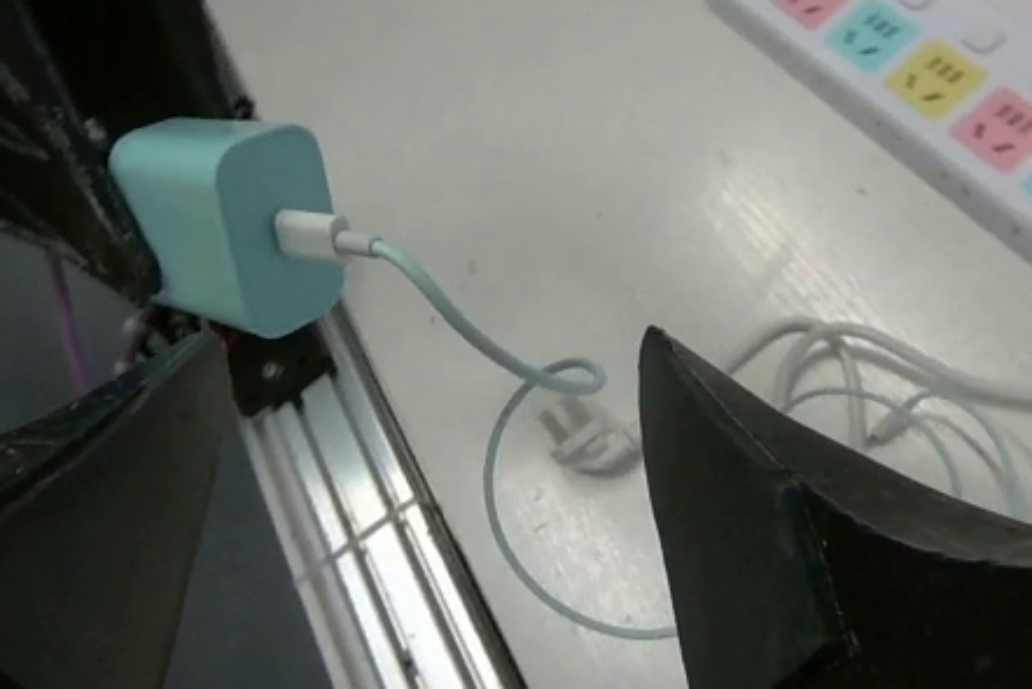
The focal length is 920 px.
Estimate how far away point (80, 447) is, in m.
0.10
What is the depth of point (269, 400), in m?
0.58
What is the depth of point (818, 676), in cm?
7.1
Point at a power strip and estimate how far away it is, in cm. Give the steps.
Position in the image: (949, 82)
Opposite edges: (919, 173), (1031, 29)
Span in the image = sqrt((1031 - 919)^2 + (173 - 29)^2) = 182 px
Actual span ≈ 8.4 cm
Distance = focal length * actual span / span in the image = 920 * 8.4 / 182 = 42.5 cm
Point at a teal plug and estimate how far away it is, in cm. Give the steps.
Position in the image: (206, 183)
Opposite edges: (207, 119), (252, 331)
Span in the image = sqrt((252 - 207)^2 + (331 - 119)^2) = 217 px
Actual span ≈ 4.6 cm
Distance = focal length * actual span / span in the image = 920 * 4.6 / 217 = 19.5 cm
